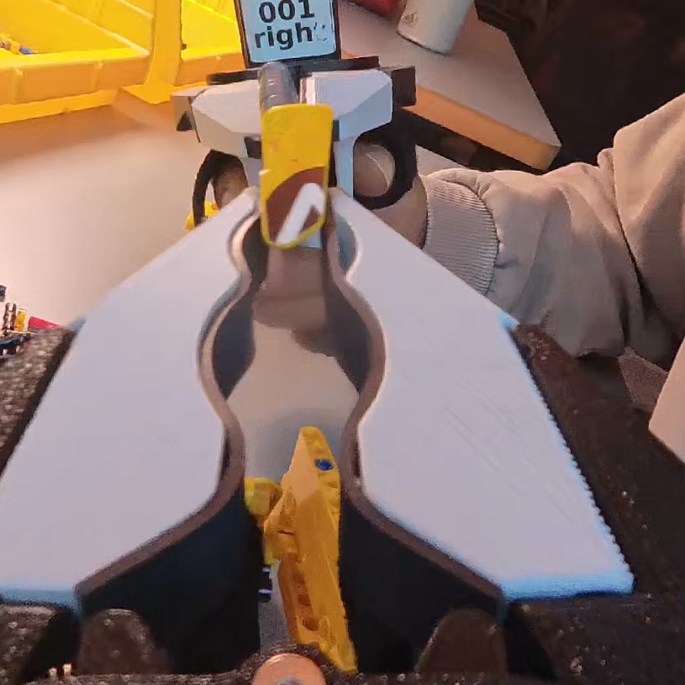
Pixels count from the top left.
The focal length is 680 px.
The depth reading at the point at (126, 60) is 472 mm.
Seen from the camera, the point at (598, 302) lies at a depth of 431 mm.
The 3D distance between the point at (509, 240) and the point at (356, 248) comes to 304 mm.
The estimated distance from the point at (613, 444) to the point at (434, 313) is 30 mm.
